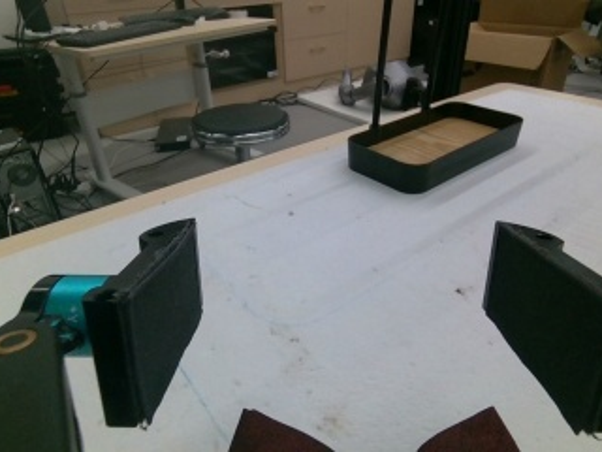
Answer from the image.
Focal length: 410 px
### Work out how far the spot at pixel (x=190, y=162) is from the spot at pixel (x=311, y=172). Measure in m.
Roughly 1.742 metres.

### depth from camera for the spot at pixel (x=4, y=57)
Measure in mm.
2097 millimetres.

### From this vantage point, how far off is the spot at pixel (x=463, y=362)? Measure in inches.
The camera is 8.7 inches from the spot at pixel (x=463, y=362).

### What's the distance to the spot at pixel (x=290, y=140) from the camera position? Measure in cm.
About 224.5 centimetres from the camera.

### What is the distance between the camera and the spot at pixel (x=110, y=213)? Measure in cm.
Depth: 37.4 centimetres.

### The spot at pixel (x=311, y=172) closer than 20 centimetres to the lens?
no

